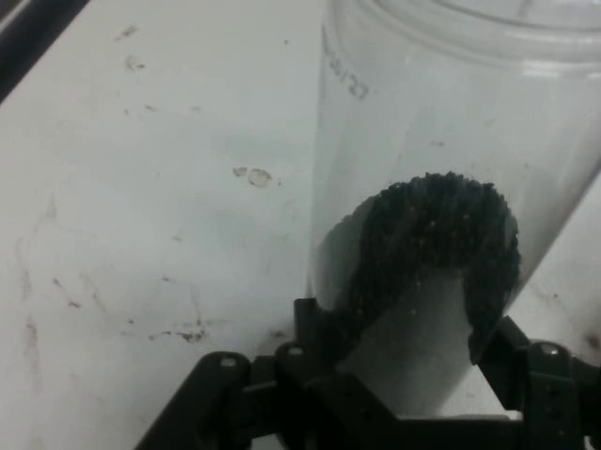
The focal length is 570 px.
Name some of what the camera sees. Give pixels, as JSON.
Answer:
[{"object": "dark granules", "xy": [438, 234]}]

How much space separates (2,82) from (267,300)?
0.226m

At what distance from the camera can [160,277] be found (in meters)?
0.257

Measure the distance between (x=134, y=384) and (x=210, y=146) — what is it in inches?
5.51

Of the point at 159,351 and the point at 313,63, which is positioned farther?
the point at 313,63

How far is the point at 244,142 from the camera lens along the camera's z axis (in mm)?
317

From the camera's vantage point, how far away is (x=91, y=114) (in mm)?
328

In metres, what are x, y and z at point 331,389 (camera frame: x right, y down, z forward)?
(0.006, 0.032, 0.111)

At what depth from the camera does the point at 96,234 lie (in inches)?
10.70

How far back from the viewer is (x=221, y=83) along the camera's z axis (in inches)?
13.81

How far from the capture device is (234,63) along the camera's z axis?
0.365m

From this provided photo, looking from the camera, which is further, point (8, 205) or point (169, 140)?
point (169, 140)

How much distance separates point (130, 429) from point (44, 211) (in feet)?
0.406

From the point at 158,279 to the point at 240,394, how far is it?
0.455 feet

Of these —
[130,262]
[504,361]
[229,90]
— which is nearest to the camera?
[504,361]

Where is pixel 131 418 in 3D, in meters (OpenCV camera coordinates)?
(-0.064, 0.073, 0.216)

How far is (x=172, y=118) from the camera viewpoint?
0.328 m

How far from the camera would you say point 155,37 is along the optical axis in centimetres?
38.0
